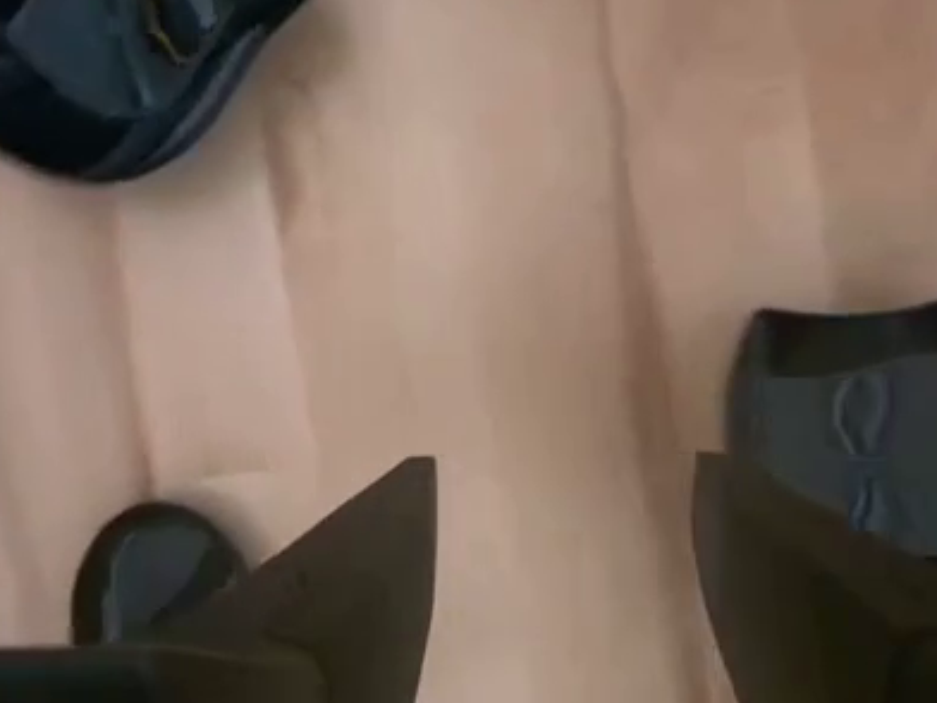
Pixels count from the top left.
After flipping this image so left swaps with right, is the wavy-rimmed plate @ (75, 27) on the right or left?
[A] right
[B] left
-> A
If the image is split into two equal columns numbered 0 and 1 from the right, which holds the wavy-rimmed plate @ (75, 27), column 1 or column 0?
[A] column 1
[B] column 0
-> A
